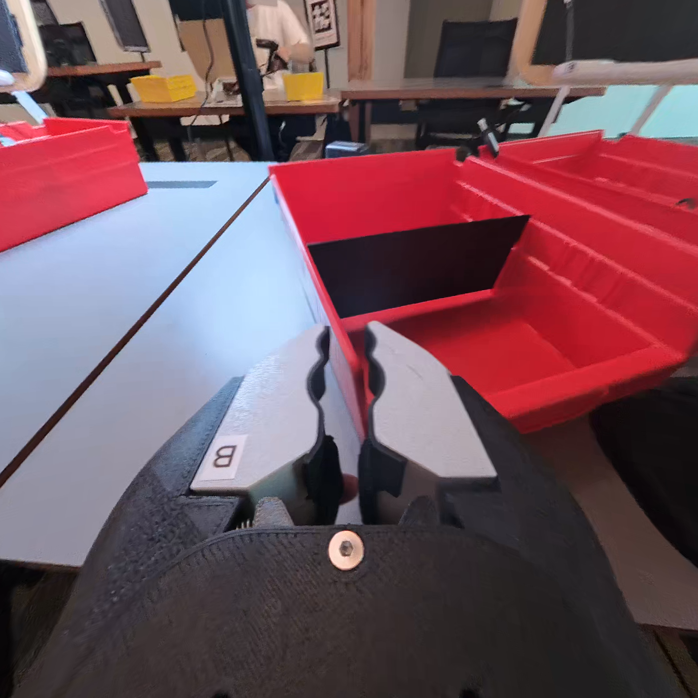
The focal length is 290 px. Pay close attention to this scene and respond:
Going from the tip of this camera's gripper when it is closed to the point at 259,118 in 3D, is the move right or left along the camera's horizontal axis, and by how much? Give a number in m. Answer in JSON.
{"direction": "left", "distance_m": 0.205}

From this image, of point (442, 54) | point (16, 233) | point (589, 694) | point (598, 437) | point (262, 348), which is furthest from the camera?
point (442, 54)

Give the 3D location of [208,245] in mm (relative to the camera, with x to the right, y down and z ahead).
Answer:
(-190, -139, 396)

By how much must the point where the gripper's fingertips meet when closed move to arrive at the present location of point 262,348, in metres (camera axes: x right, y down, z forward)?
(-0.075, 0.009, 0.114)

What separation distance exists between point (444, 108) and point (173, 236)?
1734 millimetres

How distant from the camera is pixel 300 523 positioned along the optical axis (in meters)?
0.160

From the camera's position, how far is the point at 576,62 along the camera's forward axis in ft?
1.337

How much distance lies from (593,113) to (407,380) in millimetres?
5554

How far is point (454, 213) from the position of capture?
1.094 ft

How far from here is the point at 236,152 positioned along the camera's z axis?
3.019 metres

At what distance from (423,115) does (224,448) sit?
6.377ft

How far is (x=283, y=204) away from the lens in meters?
0.235

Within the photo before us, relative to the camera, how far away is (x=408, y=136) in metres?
3.832

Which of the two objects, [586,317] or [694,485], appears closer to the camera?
[694,485]

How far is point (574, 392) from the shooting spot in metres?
0.148

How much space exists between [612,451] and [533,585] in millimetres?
195

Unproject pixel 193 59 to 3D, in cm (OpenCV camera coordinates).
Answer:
(-76.5, -142.6, 144.2)

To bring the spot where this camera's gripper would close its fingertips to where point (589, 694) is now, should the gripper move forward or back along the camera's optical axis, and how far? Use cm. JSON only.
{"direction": "back", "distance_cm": 10.7}

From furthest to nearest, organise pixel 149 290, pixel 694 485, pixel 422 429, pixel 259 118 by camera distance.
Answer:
pixel 259 118 > pixel 149 290 > pixel 694 485 > pixel 422 429

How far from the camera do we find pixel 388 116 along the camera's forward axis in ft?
4.873

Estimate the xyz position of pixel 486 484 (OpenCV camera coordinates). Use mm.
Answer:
(30, 29, 64)

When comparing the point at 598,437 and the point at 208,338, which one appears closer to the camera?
the point at 598,437

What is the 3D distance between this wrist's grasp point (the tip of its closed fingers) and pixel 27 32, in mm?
803

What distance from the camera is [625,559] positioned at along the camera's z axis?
0.149 m

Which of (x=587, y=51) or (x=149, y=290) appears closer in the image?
(x=149, y=290)

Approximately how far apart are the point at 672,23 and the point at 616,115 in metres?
5.039

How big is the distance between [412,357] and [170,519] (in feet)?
0.258
